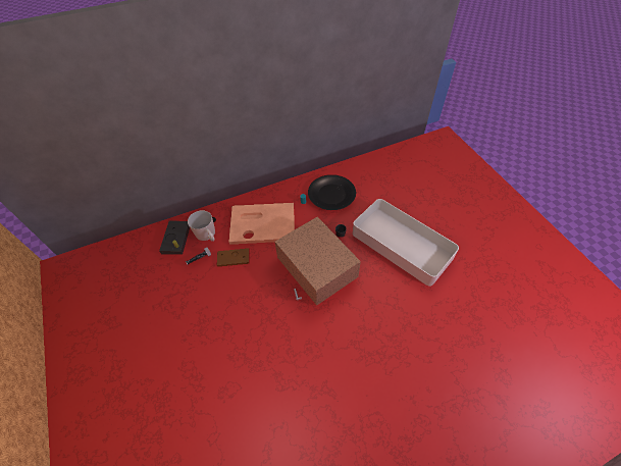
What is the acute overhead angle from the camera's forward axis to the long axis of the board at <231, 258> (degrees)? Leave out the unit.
86

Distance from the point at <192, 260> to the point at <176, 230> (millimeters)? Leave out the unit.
128

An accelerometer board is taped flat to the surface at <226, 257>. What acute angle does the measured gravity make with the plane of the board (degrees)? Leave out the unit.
89

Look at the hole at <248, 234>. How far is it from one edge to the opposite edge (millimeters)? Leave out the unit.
34

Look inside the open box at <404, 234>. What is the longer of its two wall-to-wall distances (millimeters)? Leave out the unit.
290

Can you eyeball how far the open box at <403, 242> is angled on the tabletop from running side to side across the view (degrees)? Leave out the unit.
42

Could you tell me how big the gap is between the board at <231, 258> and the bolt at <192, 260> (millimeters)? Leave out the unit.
17

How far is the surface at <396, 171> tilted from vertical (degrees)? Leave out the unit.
90

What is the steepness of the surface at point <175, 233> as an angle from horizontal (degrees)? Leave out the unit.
4

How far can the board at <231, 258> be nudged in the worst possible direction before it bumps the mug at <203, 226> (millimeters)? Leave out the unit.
34

